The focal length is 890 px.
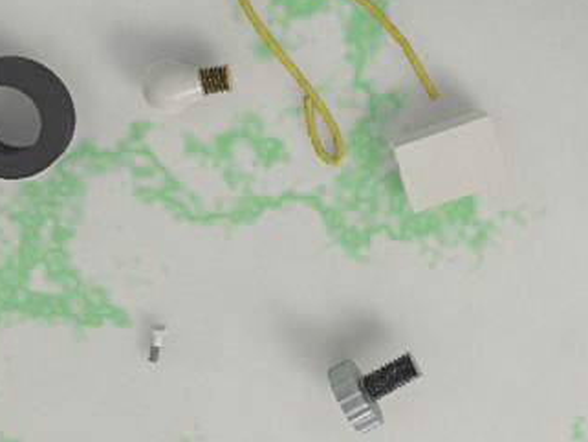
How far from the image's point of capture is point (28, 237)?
457 millimetres

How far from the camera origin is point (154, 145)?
44.4 centimetres

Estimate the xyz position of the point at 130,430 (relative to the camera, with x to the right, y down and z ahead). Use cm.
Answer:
(-9.0, 11.5, 48.8)

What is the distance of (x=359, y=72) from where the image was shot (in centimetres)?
43.6

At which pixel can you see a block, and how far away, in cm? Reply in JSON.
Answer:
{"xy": [449, 160], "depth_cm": 42.8}

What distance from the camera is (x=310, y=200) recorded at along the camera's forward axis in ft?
1.486

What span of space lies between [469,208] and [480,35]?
3.40 inches

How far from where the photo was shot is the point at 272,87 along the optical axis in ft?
1.434

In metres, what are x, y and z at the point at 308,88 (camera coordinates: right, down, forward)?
(0.007, -0.064, 0.433)

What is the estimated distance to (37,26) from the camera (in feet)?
1.405

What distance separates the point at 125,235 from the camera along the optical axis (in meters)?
0.457

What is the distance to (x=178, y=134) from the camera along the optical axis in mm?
443

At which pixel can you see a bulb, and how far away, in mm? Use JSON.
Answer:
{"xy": [182, 85], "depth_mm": 414}

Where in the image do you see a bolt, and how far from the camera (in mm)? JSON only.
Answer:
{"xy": [367, 389], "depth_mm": 457}
